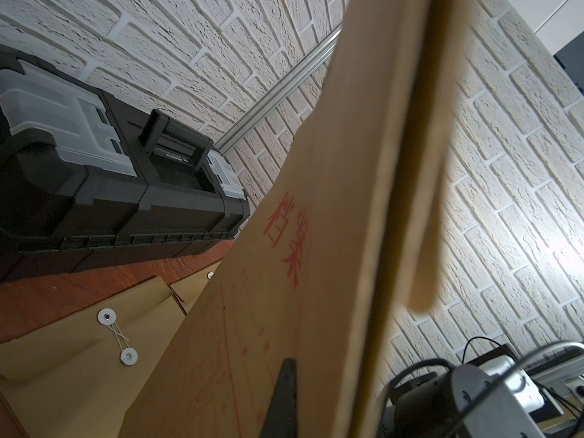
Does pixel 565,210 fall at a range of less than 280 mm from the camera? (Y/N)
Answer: N
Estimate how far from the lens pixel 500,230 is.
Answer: Around 63 cm
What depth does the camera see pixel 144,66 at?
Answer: Around 48 cm
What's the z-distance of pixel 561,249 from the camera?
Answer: Around 59 cm
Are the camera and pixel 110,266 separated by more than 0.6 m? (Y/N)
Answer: N
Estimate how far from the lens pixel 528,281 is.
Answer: Around 61 cm
